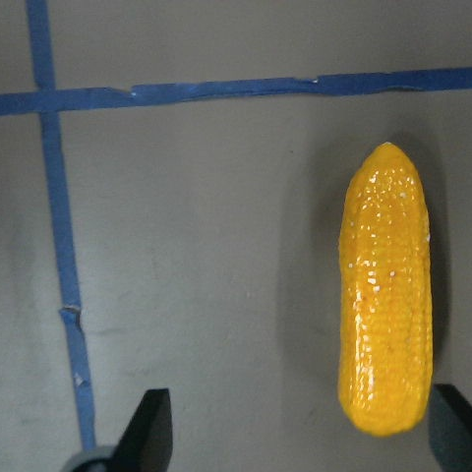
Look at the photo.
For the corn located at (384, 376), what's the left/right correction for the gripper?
0.041 m to the right

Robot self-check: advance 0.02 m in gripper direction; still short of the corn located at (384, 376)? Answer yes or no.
yes

